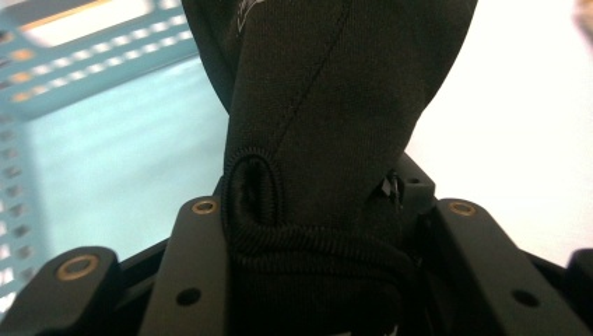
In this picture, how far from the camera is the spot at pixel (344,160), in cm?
7.4 cm
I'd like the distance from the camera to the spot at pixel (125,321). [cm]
6.1 cm
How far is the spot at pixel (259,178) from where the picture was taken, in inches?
2.8 in
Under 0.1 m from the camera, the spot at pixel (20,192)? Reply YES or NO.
NO
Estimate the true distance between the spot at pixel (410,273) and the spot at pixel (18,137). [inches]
11.6 in
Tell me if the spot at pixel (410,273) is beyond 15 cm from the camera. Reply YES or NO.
NO
